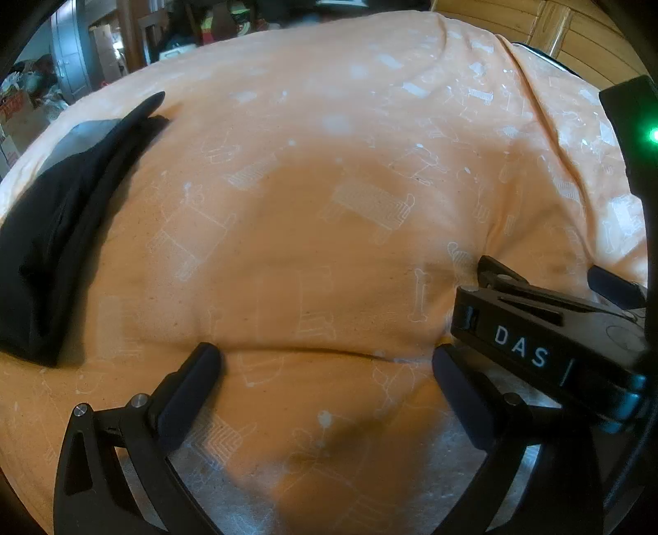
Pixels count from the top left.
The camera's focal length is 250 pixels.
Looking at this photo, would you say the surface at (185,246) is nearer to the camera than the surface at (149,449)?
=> No.
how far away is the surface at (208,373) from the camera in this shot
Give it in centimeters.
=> 9.5
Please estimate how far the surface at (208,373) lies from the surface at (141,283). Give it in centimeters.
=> 7.5
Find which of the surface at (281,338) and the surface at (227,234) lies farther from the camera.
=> surface at (227,234)
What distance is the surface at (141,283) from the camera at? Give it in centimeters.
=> 12.2
